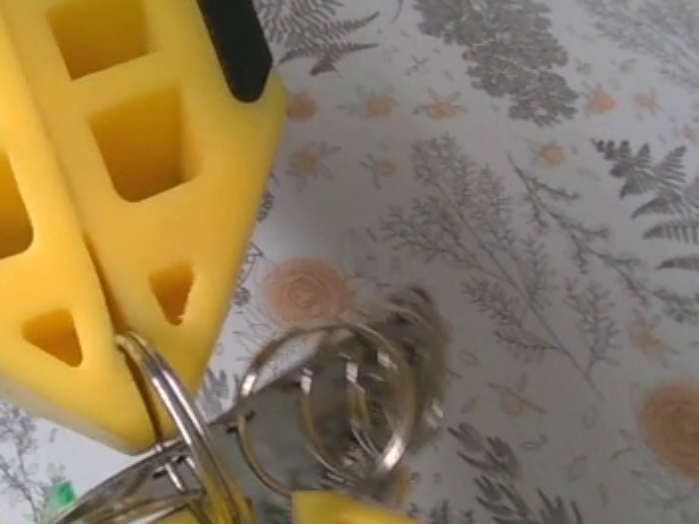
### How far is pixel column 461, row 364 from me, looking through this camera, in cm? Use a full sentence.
By my estimate, pixel column 461, row 364 is 34.6 centimetres from the camera.

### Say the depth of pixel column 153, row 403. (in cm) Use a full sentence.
Pixel column 153, row 403 appears at a camera distance of 7.7 centimetres.

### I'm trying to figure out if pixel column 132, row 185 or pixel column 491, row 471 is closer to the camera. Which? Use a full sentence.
Between pixel column 132, row 185 and pixel column 491, row 471, the lens is nearest to pixel column 132, row 185.

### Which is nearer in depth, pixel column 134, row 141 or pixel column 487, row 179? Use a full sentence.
Of pixel column 134, row 141 and pixel column 487, row 179, the shallower in depth is pixel column 134, row 141.

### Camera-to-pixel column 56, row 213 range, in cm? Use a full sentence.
By my estimate, pixel column 56, row 213 is 7.3 centimetres from the camera.

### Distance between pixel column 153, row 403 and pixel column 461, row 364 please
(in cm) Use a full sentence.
A straight line from pixel column 153, row 403 to pixel column 461, row 364 would be 27.9 centimetres long.

